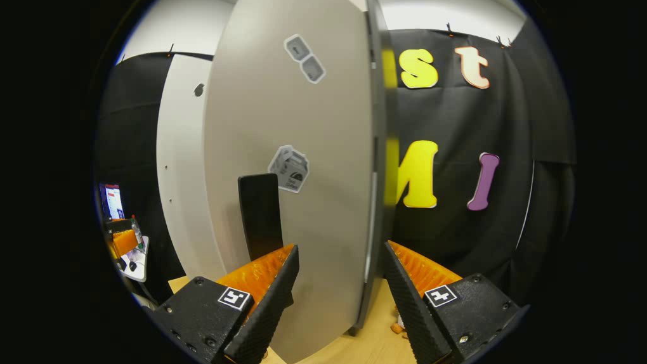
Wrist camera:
<question>The point at 269,267 is how far from the camera? Reply in plain English.</question>
<answer>Roughly 0.113 m from the viewpoint.</answer>
<question>The point at 452,131 is how far from the camera? Reply in plain English.</question>
<answer>Roughly 0.653 m from the viewpoint.</answer>
<question>The point at 420,271 is how far from the camera? Reply in plain English.</question>
<answer>Roughly 0.095 m from the viewpoint.</answer>
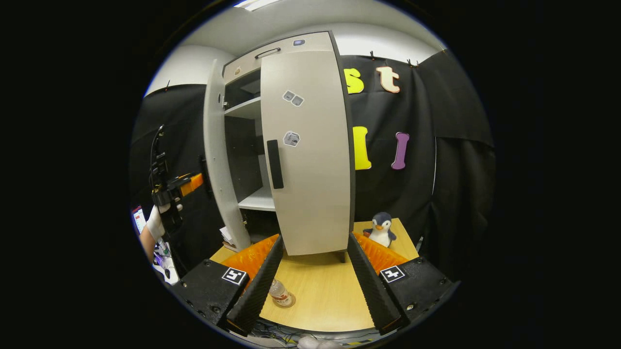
<question>The point at 370,198 is how far from the camera? Reply in plain English.</question>
<answer>Roughly 0.996 m from the viewpoint.</answer>
<question>The point at 384,156 is how far from the camera? Reply in plain English.</question>
<answer>Roughly 0.889 m from the viewpoint.</answer>
<question>The point at 275,245 is how far from the camera? Reply in plain English.</question>
<answer>Roughly 0.129 m from the viewpoint.</answer>
